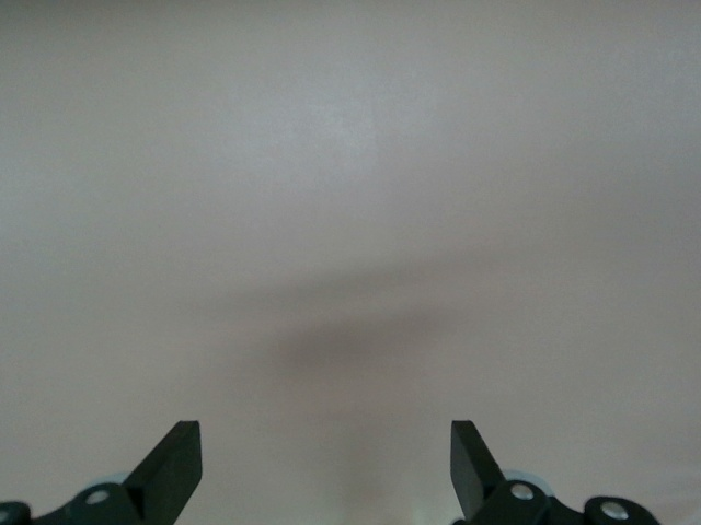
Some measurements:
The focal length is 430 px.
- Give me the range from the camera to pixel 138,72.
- Around 553 mm
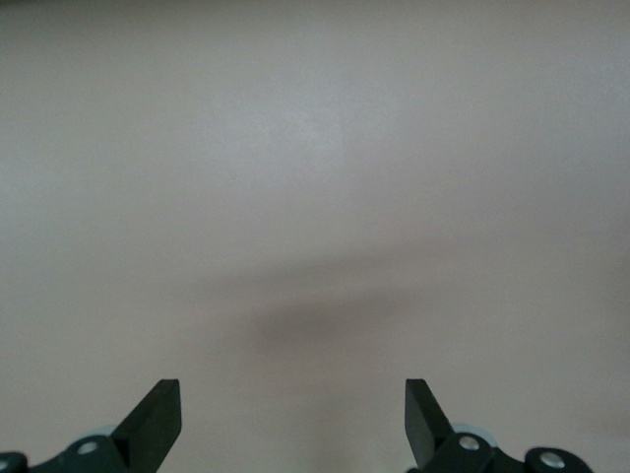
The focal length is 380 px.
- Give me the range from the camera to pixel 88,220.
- Around 602 mm
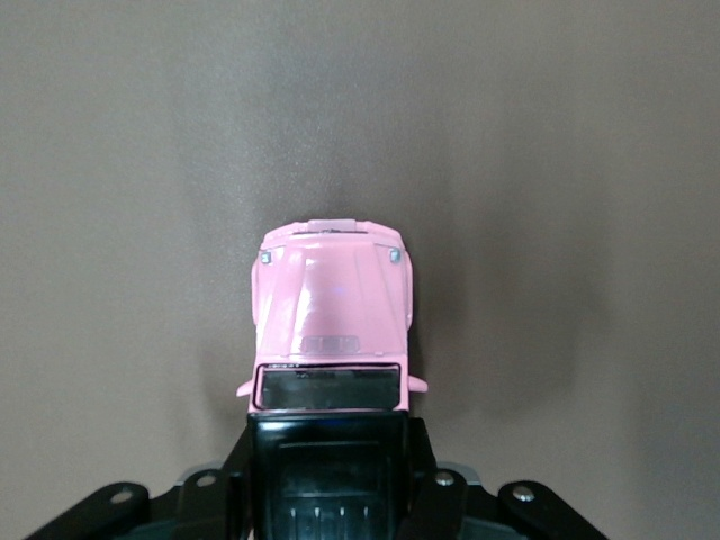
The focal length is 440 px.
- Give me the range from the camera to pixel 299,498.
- Around 117 mm
